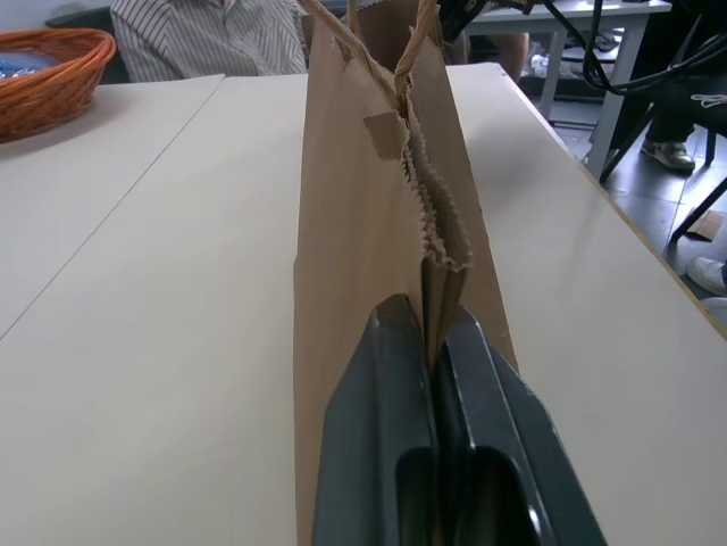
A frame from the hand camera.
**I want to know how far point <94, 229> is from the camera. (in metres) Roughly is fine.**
0.38 metres

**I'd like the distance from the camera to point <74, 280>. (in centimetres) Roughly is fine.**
32 centimetres

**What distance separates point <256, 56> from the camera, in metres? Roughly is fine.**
0.91 metres

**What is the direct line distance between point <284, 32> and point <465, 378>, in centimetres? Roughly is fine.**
105 centimetres

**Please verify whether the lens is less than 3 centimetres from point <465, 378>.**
No

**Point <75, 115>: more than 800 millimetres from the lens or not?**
No

